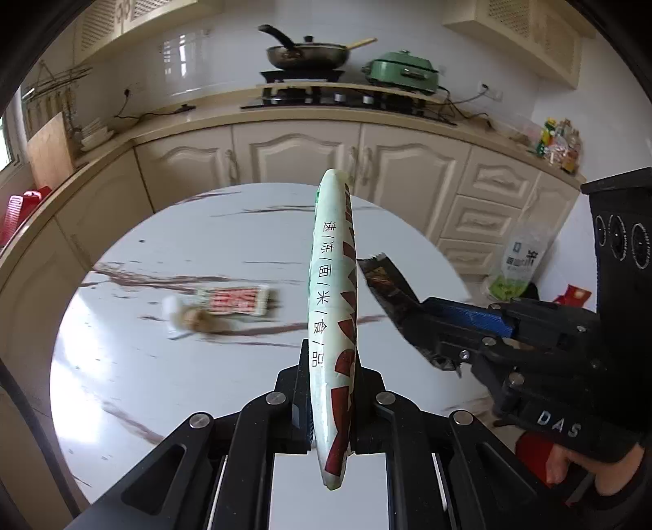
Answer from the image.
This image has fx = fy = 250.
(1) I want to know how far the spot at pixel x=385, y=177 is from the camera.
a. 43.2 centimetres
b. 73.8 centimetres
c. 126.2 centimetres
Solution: b. 73.8 centimetres
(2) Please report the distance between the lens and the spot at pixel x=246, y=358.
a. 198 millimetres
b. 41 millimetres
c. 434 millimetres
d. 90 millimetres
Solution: a. 198 millimetres
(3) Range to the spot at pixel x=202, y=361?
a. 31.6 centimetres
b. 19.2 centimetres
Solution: b. 19.2 centimetres
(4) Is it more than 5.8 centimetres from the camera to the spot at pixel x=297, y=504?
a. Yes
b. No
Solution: a. Yes
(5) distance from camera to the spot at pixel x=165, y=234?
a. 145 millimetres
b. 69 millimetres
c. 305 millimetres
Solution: c. 305 millimetres
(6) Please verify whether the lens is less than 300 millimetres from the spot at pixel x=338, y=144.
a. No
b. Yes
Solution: a. No
